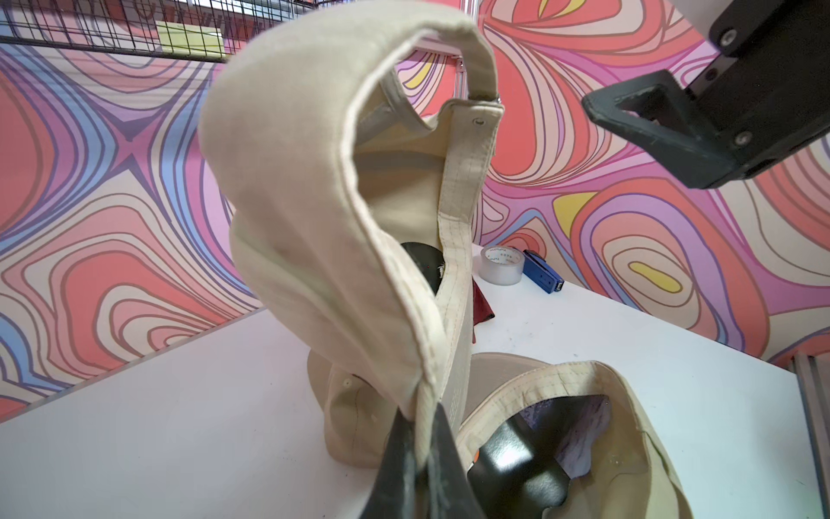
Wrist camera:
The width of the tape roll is 3.6 inches.
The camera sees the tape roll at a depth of 25.9 inches.
